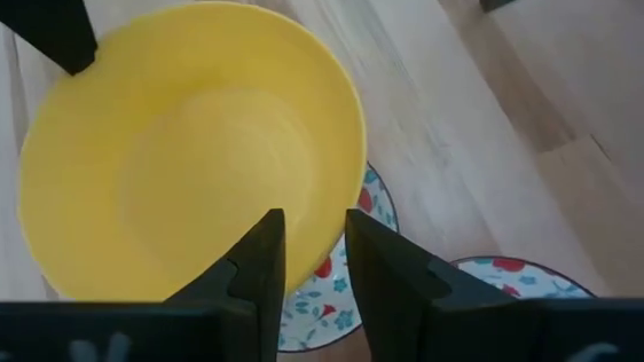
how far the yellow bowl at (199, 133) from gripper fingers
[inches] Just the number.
2.9
